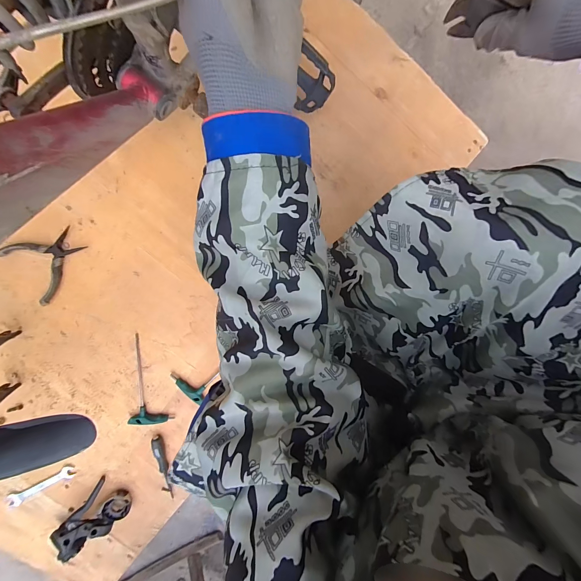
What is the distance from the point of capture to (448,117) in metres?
0.555

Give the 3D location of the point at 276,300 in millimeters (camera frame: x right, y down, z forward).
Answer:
(-11, 8, 235)

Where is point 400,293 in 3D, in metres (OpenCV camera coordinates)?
(0.103, 0.003, 0.272)

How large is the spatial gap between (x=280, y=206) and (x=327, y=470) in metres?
0.213

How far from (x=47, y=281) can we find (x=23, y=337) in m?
0.121

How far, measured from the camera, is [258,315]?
0.718ft

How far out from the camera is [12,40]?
0.159 m

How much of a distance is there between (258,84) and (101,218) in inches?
19.06

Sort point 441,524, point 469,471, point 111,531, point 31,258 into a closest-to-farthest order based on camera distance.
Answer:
point 441,524 → point 469,471 → point 31,258 → point 111,531

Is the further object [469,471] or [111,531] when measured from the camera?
[111,531]

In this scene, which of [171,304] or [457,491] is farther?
[171,304]

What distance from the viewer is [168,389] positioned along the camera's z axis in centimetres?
60.2

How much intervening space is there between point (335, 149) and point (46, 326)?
659 mm

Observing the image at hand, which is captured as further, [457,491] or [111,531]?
[111,531]

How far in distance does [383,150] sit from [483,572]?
582mm

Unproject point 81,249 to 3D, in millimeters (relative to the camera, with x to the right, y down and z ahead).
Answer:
(-397, -78, 553)

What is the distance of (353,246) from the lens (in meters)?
0.298

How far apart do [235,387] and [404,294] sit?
0.171m

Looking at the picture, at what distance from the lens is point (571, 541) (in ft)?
0.477

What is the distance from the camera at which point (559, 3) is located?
223 millimetres

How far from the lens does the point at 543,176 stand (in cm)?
21.0

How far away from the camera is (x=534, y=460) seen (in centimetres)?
18.0

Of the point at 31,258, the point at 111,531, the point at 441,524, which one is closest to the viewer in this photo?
the point at 441,524
